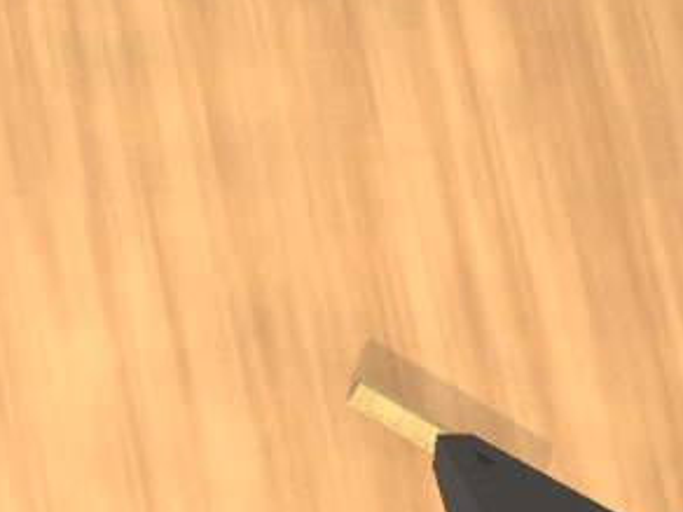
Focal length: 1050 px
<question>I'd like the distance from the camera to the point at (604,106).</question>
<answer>296 mm.</answer>
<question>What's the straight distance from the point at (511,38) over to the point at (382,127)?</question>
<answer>43 mm.</answer>
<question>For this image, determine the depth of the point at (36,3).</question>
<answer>277 mm.</answer>
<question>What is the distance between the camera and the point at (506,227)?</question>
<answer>287 mm.</answer>
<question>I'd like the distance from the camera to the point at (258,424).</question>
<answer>270 mm.</answer>
